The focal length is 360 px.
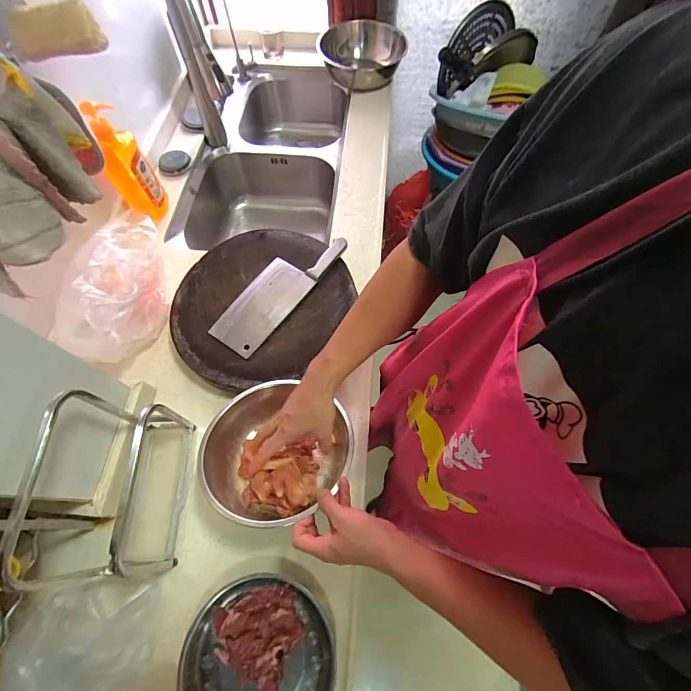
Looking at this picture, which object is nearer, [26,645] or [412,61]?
[26,645]

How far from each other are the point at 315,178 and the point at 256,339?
2.020 feet

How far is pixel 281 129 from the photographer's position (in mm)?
1265

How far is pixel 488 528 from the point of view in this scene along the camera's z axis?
0.338 meters

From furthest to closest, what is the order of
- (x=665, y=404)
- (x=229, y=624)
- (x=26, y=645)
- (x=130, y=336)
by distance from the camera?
(x=130, y=336) → (x=229, y=624) → (x=26, y=645) → (x=665, y=404)

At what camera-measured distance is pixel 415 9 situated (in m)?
1.123

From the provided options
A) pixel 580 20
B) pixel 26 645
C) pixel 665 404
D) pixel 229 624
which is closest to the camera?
pixel 665 404

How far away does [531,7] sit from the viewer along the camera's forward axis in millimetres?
1091

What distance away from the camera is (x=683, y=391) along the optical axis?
171 millimetres

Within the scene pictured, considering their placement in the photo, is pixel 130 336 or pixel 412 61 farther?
pixel 412 61

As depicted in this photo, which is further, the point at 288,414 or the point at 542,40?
the point at 542,40

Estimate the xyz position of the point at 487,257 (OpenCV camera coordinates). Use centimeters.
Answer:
(11.5, -7.1, 29.2)

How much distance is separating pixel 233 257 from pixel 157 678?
2.298 feet

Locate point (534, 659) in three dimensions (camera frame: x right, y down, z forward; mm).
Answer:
(176, 292, 336)

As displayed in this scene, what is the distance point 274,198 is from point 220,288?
0.539 meters

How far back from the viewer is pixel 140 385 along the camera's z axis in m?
0.639

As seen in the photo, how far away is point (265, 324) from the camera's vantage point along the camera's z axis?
2.266 feet

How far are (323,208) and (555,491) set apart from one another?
1041 millimetres

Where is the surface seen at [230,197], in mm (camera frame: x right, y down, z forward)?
(-354, -454, 1109)

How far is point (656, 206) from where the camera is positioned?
7.02 inches

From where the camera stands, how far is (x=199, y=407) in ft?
2.244

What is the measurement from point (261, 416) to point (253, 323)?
0.178m

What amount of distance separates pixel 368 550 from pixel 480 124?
117.9 cm
